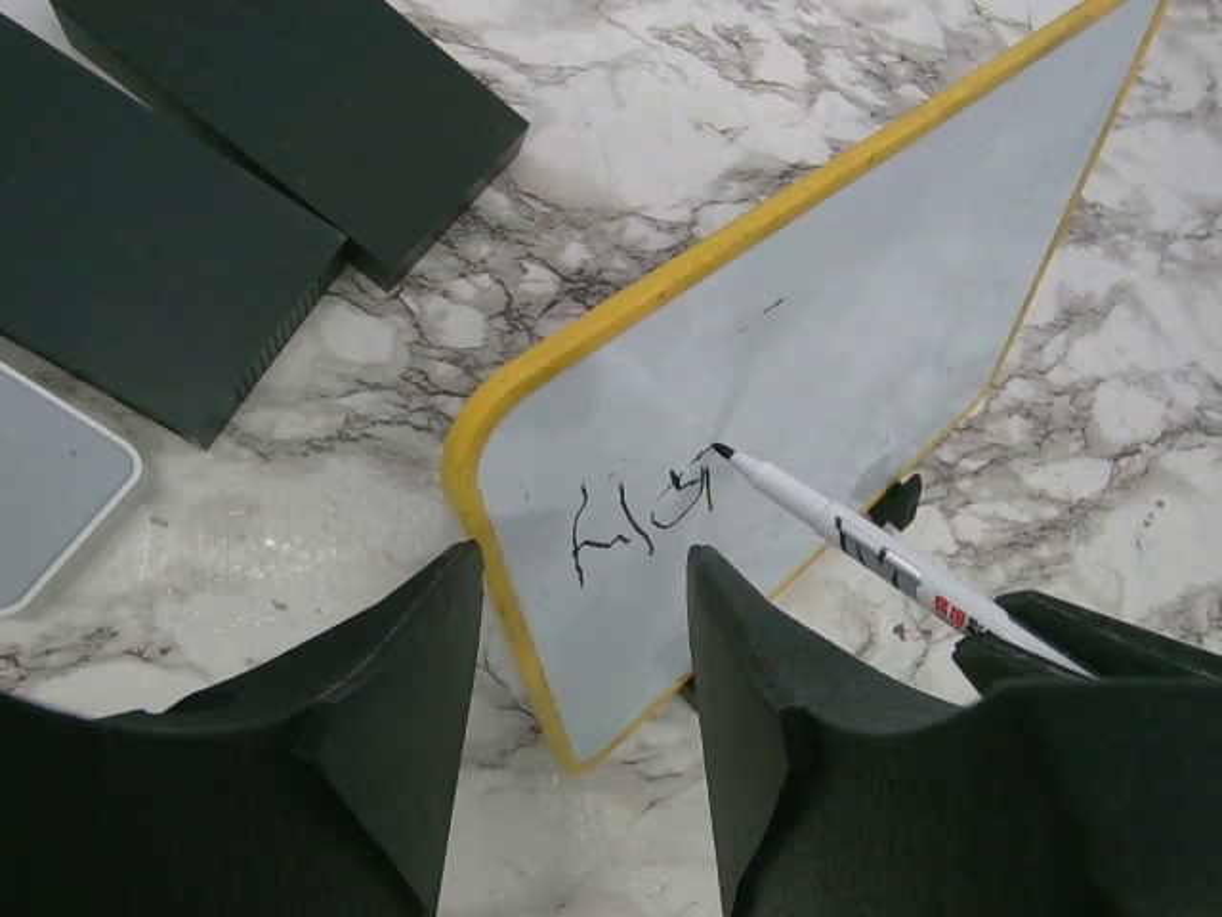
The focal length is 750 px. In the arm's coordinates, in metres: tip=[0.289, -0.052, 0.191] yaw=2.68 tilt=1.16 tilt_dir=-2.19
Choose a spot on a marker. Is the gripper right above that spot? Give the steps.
Marker: at (923, 581)
Spot straight below the gripper: (539, 580)
Error right in the picture ≈ 0.085 m
Error up in the picture ≈ -0.001 m
Picture right, in the arm's axes = (cos(yaw), sin(yaw)) = (cos(2.68), sin(2.68)) = (-0.895, 0.445)
Picture up, in the arm's axes = (-sin(yaw), cos(yaw)) = (-0.445, -0.895)
Move = error right × picture right + error up × picture up = 0.085 × (-0.895, 0.445) + (-0.001) × (-0.445, -0.895) = (-0.076, 0.039) m
New position = tip + move = (0.289, -0.052) + (-0.076, 0.039) = (0.213, -0.013) m
Distance to move = √((-0.076)² + 0.039²) = 0.085 m
Lined up (within 0.02 m)? 0.085 ≥ 0.02, so no
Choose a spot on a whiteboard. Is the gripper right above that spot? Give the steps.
Whiteboard: at (833, 348)
Spot straight below the gripper: (539, 580)
Error right in the picture ≈ 0.089 m
Error up in the picture ≈ 0.073 m
Picture right, in the arm's axes = (cos(yaw), sin(yaw)) = (cos(2.68), sin(2.68)) = (-0.895, 0.445)
Picture up, in the arm's axes = (-sin(yaw), cos(yaw)) = (-0.445, -0.895)
Move = error right × picture right + error up × picture up = 0.089 × (-0.895, 0.445) + 0.073 × (-0.445, -0.895) = (-0.112, -0.026) m
New position = tip + move = (0.289, -0.052) + (-0.112, -0.026) = (0.177, -0.078) m
Distance to move = √((-0.112)² + (-0.026)²) = 0.115 m
Lined up (within 0.02 m)? 0.115 ≥ 0.02, so no
